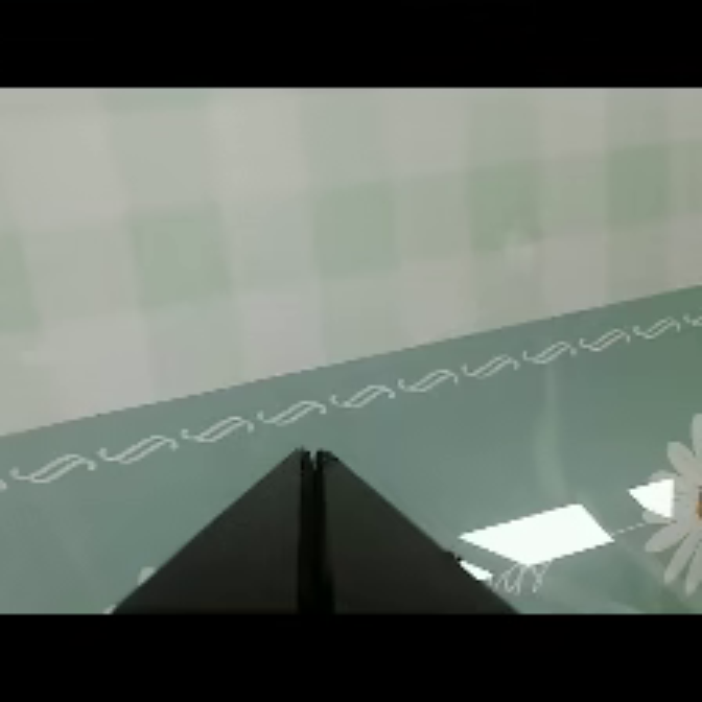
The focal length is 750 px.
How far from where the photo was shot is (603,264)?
38.7 cm

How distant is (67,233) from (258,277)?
0.259 ft

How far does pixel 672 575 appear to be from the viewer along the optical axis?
449 millimetres

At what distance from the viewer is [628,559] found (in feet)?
1.422

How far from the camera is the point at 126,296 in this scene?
30.6 cm

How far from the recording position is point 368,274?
0.341 meters

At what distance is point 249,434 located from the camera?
33.8 centimetres

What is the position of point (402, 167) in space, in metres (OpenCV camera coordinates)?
(0.034, -0.087, 0.336)

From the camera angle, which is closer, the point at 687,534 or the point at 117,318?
the point at 117,318

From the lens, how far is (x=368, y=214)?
1.100 feet

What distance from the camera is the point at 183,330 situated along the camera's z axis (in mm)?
317

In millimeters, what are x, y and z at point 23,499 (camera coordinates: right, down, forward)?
(-124, 56, 308)

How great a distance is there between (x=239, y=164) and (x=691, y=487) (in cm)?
32.1

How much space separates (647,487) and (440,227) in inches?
7.99

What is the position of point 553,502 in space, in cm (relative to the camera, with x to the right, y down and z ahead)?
(12.2, 7.6, 40.7)

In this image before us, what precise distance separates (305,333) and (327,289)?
0.022m

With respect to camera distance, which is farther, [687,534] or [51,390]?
[687,534]

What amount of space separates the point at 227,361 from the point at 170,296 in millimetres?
38

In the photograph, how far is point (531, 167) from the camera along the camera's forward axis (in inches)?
14.15

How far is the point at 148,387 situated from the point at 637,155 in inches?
10.48
